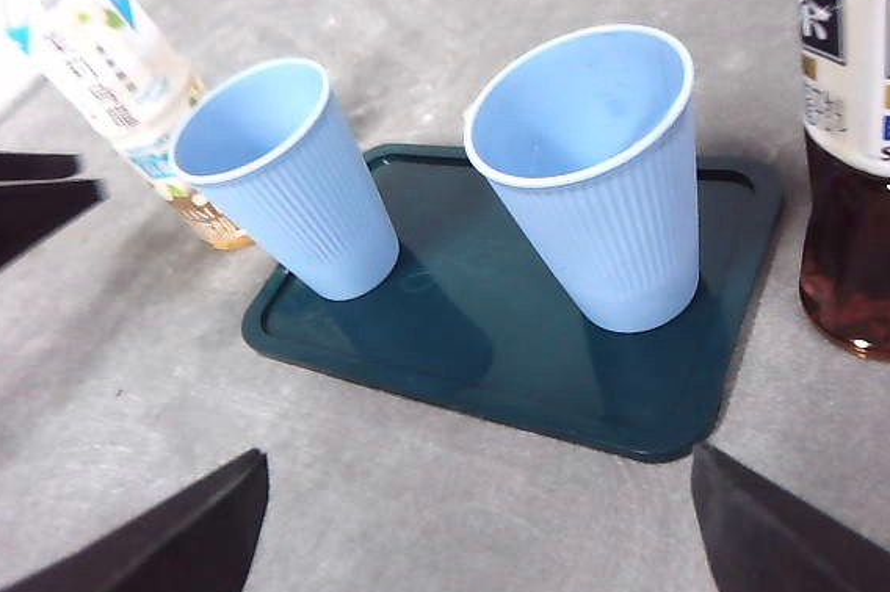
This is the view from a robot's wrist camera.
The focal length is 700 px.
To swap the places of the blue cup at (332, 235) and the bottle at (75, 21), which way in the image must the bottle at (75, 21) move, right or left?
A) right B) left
A)

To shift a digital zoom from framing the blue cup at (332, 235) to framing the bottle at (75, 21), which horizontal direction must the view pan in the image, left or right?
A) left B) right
A)

